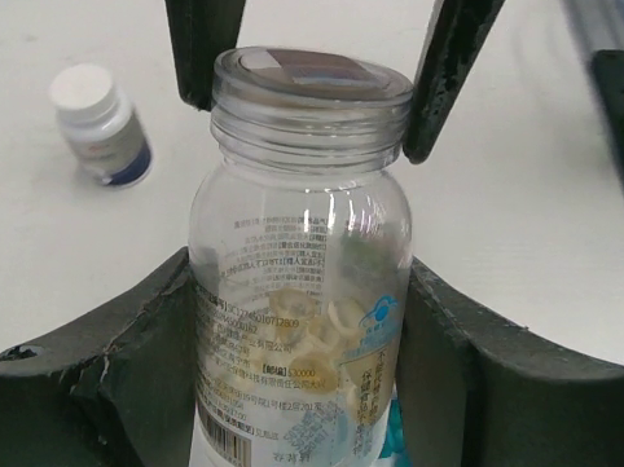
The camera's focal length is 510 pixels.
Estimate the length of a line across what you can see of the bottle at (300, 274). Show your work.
Real span ~ 4.7 cm
Edges: (194, 274), (408, 274)
Span in the image = 408 - 194 = 214 px
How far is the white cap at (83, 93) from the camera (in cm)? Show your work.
Real span ~ 3.9 cm
Edges: (53, 103), (115, 83)
Span in the image = sqrt((115 - 53)**2 + (103 - 83)**2) = 65 px
Depth = focal length * real span / span in the image = 510 * 3.9 / 65 = 30.6 cm
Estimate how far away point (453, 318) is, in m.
0.091
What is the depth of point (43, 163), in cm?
38.9
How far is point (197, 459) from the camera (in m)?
0.290
